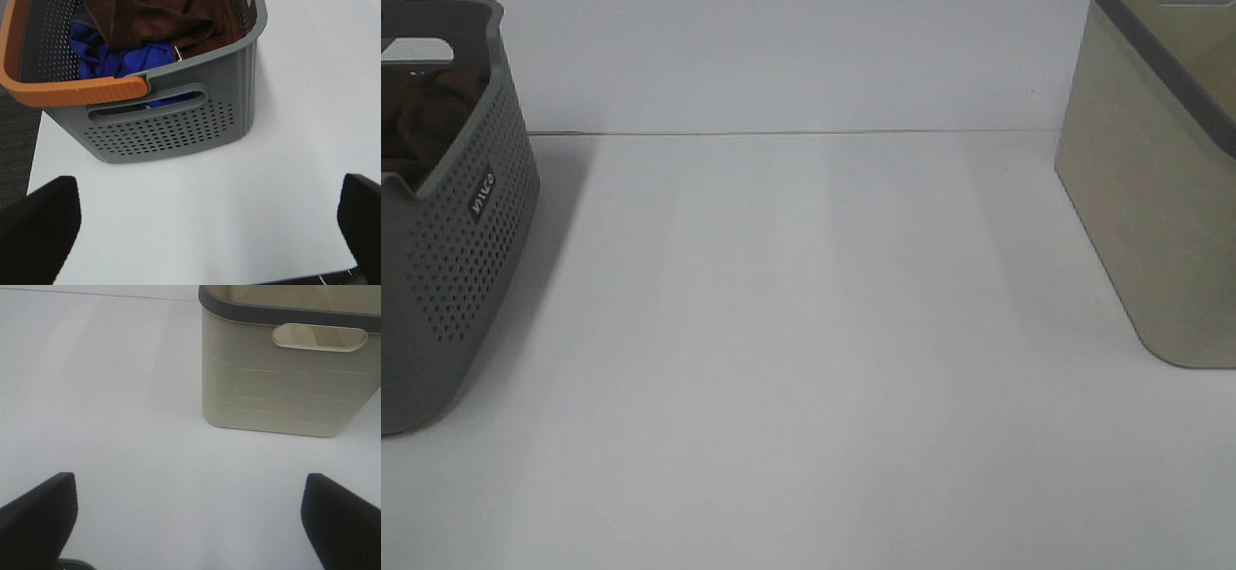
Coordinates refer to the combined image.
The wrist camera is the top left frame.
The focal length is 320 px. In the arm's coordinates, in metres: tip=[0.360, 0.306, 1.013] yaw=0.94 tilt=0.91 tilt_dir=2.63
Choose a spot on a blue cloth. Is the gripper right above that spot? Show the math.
Blue cloth: pixel (124, 61)
Going straight down, the gripper lands at: (243, 272)
Gap right in the image: about -0.150 m
Gap up in the image: about 0.265 m
Image right, in the arm's axes = (cos(yaw), sin(yaw)) = (cos(0.94), sin(0.94)) = (0.590, 0.808)
Image up, in the arm's axes = (-sin(yaw), cos(yaw)) = (-0.808, 0.590)
Move = gap right * image right + gap up * image up = -0.150 * (0.590, 0.808) + 0.265 * (-0.808, 0.590) = (-0.303, 0.035) m
Goal = tip + move = (0.360, 0.306) + (-0.303, 0.035) = (0.057, 0.341) m
Distance to move = sqrt((-0.303)^2 + 0.035^2) = 0.305 m
Lined up (within 0.02 m)? 0.305 >= 0.02, so no
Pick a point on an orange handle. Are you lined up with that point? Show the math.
Orange handle: pixel (73, 91)
Going straight down, the gripper lands at: (243, 272)
Gap right in the image: about -0.132 m
Gap up in the image: about 0.126 m
Image right, in the arm's axes = (cos(yaw), sin(yaw)) = (cos(0.94), sin(0.94)) = (0.590, 0.808)
Image up, in the arm's axes = (-sin(yaw), cos(yaw)) = (-0.808, 0.590)
Move = gap right * image right + gap up * image up = -0.132 * (0.590, 0.808) + 0.126 * (-0.808, 0.590) = (-0.180, -0.032) m
Goal = tip + move = (0.360, 0.306) + (-0.180, -0.032) = (0.180, 0.274) m
Distance to move = sqrt((-0.180)^2 + (-0.032)^2) = 0.183 m
Lined up (within 0.02 m)? 0.183 >= 0.02, so no
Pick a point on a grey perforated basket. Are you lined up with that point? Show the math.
Grey perforated basket: pixel (170, 117)
Going straight down, the gripper lands at: (243, 272)
Gap right in the image: about -0.066 m
Gap up in the image: about 0.141 m
Image right, in the arm's axes = (cos(yaw), sin(yaw)) = (cos(0.94), sin(0.94)) = (0.590, 0.808)
Image up, in the arm's axes = (-sin(yaw), cos(yaw)) = (-0.808, 0.590)
Move = gap right * image right + gap up * image up = -0.066 * (0.590, 0.808) + 0.141 * (-0.808, 0.590) = (-0.153, 0.030) m
Goal = tip + move = (0.360, 0.306) + (-0.153, 0.030) = (0.207, 0.336) m
Distance to move = sqrt((-0.153)^2 + 0.030^2) = 0.156 m
Lined up (within 0.02 m)? 0.156 >= 0.02, so no
